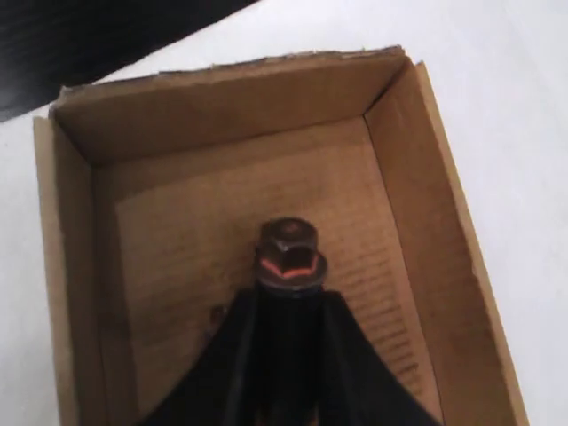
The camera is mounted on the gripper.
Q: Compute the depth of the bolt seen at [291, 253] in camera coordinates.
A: About 97 mm from the camera.
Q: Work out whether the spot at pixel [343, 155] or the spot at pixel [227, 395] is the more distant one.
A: the spot at pixel [343, 155]
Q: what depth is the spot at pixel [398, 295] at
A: The depth is 184 mm.
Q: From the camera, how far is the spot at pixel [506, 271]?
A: Roughly 198 mm from the viewpoint.
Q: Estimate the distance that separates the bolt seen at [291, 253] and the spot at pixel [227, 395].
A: About 32 mm, straight-line.
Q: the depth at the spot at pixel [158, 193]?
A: Maybe 164 mm.
